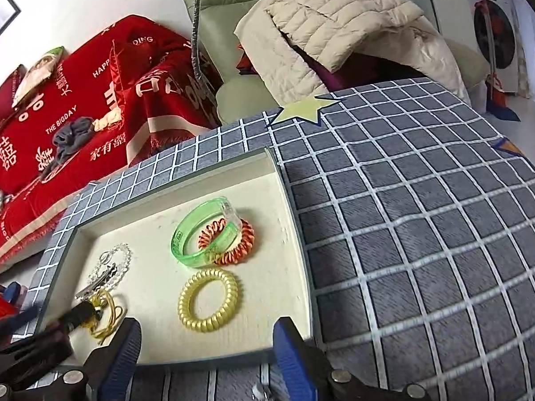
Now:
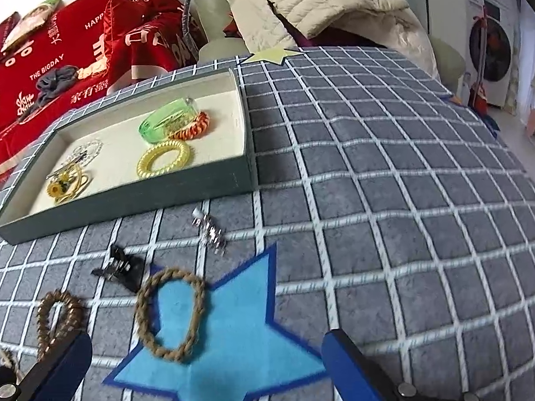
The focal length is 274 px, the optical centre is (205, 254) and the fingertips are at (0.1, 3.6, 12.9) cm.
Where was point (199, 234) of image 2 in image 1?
out of view
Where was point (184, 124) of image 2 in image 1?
[225, 246]
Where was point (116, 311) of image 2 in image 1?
out of view
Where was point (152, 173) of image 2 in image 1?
[198, 322]
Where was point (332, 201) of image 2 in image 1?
[403, 363]
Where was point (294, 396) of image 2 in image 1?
out of view
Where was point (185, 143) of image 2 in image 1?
[230, 271]
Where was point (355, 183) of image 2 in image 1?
[428, 332]
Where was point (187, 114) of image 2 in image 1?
[228, 231]
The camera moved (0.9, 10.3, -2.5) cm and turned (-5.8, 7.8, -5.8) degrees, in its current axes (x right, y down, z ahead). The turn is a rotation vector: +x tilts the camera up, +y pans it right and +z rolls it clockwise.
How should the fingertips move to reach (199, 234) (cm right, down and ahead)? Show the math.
Same point in image 1: out of view, so can't triangulate
Depth: about 19.5 cm
Right of the camera = (x - centre x) * depth / focal length = (199 - 205) * 19.5 / 274 = -0.4 cm
Down from the camera = (y - centre y) * depth / focal length = (234 - 254) * 19.5 / 274 = -1.4 cm
From the fingertips = (right, down, depth) - fingertips = (-0.4, -1.4, 19.5) - (0.1, 3.6, 12.9) = (-0.5, -5.0, 6.6) cm
If I closed now, would that point be between the fingertips? no
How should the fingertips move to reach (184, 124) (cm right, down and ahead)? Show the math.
Same point in image 1: (225, 246)
Lens distortion: too large to triangulate
Depth: about 25.7 cm
Right of the camera: about -2.2 cm
Down from the camera: about -13.3 cm
From the fingertips = (right, down, depth) - fingertips = (-2.2, -13.3, 25.7) - (0.1, 3.6, 12.9) = (-2.3, -16.9, 12.8) cm
If I closed now, would that point be between the fingertips? no
